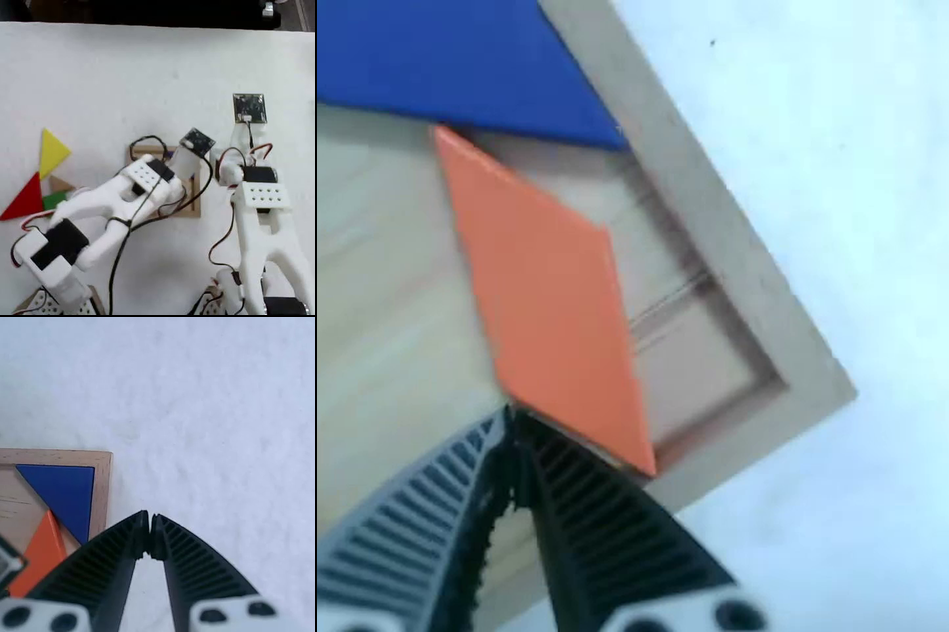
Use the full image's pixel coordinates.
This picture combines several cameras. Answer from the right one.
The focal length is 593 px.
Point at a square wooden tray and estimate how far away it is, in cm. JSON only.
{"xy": [732, 252], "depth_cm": 10.3}
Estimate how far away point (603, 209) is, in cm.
10.4
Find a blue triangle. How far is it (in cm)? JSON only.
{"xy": [420, 67], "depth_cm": 9.3}
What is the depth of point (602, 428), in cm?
11.5
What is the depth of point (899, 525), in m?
0.123
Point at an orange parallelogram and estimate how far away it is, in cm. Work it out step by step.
Pixel: (552, 331)
Edge pixels: (480, 317), (618, 283)
Span in the image = √((618 − 480)² + (317 − 283)²) = 142 px
Actual span ≈ 2.6 cm
Depth = focal length × actual span / span in the image = 593 × 2.6 / 142 = 10.9 cm
